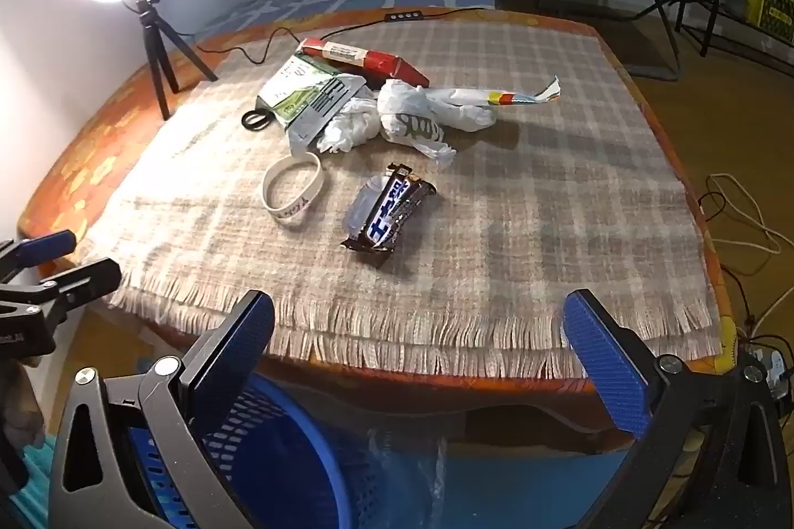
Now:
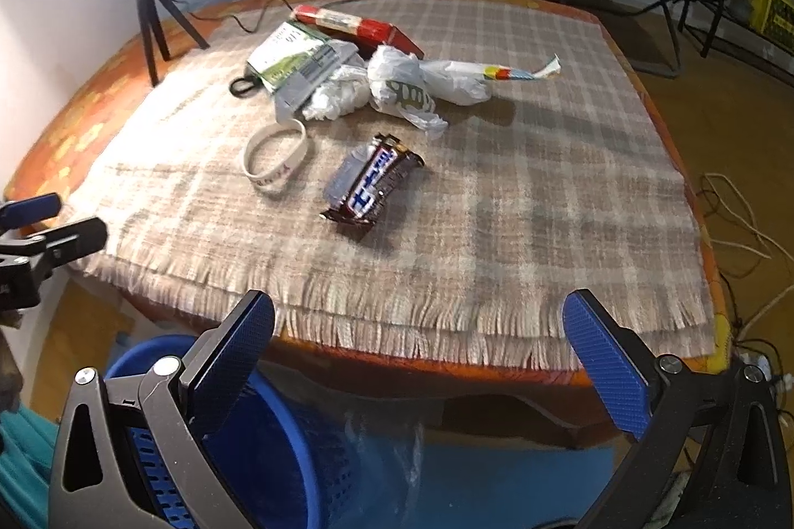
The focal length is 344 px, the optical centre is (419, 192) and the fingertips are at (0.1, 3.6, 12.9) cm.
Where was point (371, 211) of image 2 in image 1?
[389, 240]
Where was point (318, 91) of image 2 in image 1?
[330, 124]
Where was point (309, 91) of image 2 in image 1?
[322, 125]
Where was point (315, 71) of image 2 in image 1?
[326, 105]
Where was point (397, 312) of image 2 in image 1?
[418, 333]
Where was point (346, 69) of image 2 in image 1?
[356, 101]
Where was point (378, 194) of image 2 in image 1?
[394, 222]
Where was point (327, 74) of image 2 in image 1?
[338, 108]
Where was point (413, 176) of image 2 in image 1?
[427, 204]
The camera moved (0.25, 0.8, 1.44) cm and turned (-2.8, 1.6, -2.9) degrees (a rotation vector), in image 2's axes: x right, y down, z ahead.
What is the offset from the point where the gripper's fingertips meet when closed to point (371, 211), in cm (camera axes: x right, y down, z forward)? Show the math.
Same point in image 1: (389, 240)
Lens distortion: small
Without the rotation = (389, 240) rotated by (2.8, -1.6, 2.9) degrees = (378, 221)
Parallax in y = 221 - 211 = 10 px
Pixels from centre = 221 - 192 = 29 px
Depth = (focal length * move down - pixels from centre * move ahead) / parallax = (344 * 0.8 - 29 * 1.44) / 10 = (275.2 - 41.76) / 10 = 233.44 / 10 = 23.3 cm
Right of the camera = (x - centre x) * depth / focal length = (371 - 419) * 23.3 / 344 = -3.3 cm
Down from the camera = (y - centre y) * depth / focal length = (211 - 192) * 23.3 / 344 = 1.3 cm
From the fingertips = (right, down, depth) - fingertips = (-3.3, 1.3, 23.3) - (0.1, 3.6, 12.9) = (-3.4, -2.3, 10.4) cm
Between the fingers? no
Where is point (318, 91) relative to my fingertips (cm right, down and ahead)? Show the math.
Same point in image 1: (330, 124)
Lens distortion: too large to triangulate
Depth ~ 28.4 cm
Right of the camera ~ -8.9 cm
Down from the camera ~ -8.9 cm
From the fingertips = (right, down, depth) - fingertips = (-8.9, -8.9, 28.4) - (0.1, 3.6, 12.9) = (-9.0, -12.5, 15.5) cm
Between the fingers? no
